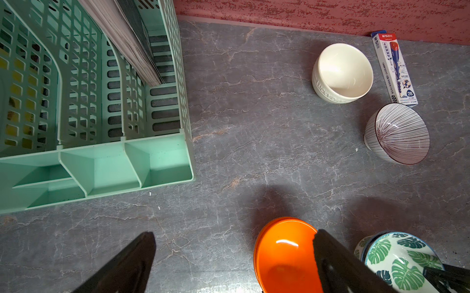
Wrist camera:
how do i move the hand so it points straight at the orange bowl at (286, 272), left/right and up/down Answer: 3.4 in right, 8.2 in down
Give me the fingertip distance to the green organizer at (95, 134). Answer: 12.7 in
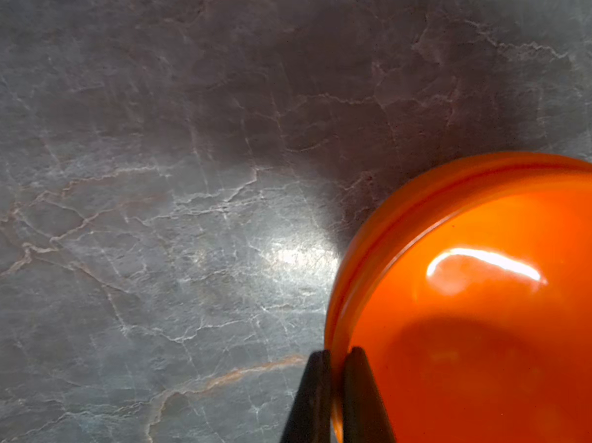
Give me the fingertip distance to the orange bowl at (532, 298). Answer: 3.2 in
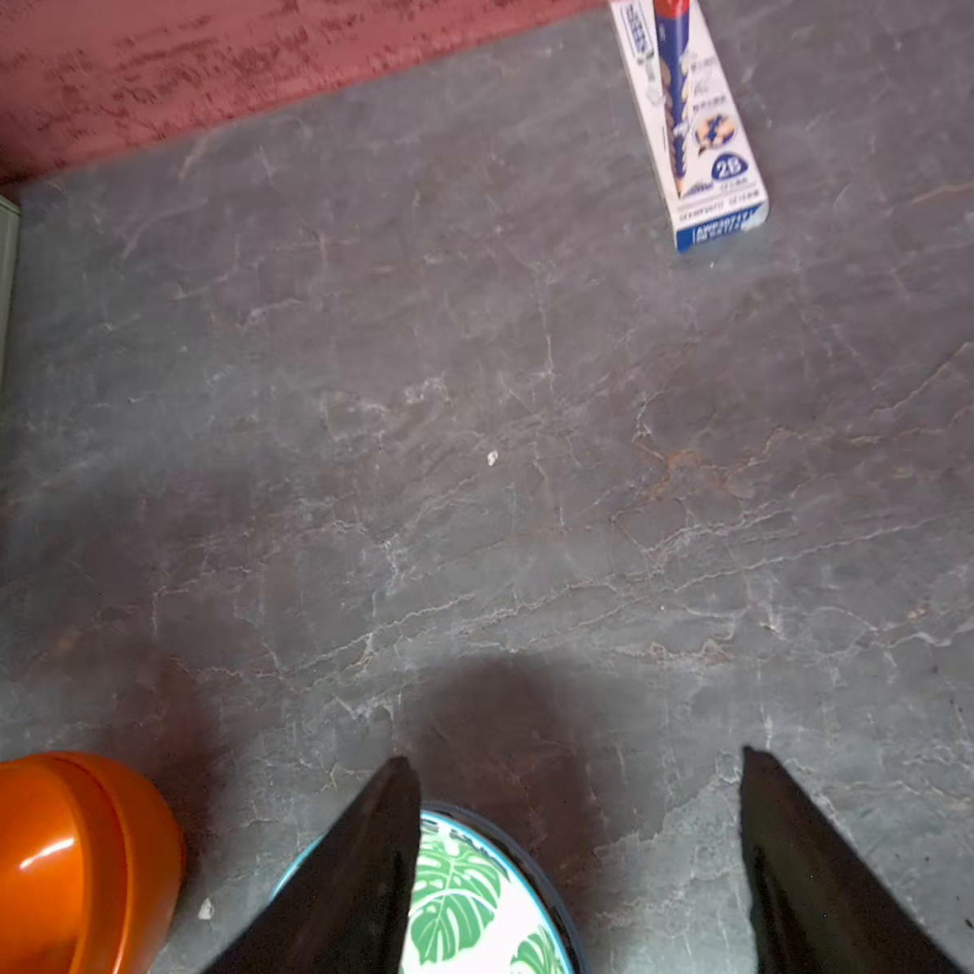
Give me the fingertip distance to the leaf-print bowl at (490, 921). Answer: 6.3 in
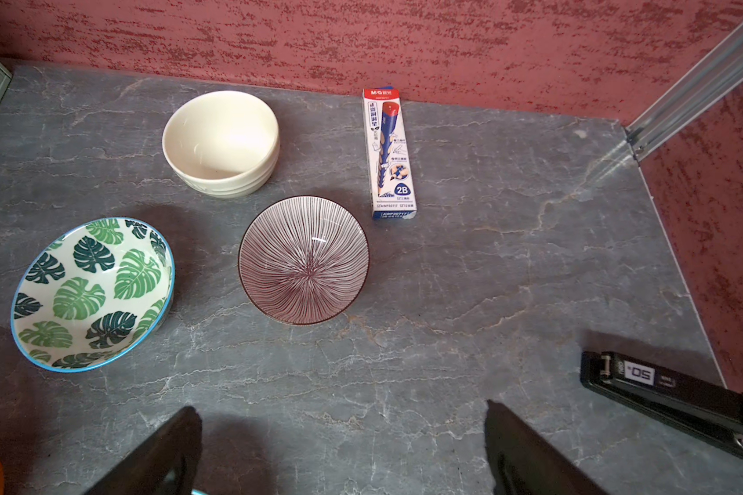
Give me the fingertip distance to the pale purple lined bowl at (303, 258). Answer: 8.5 in
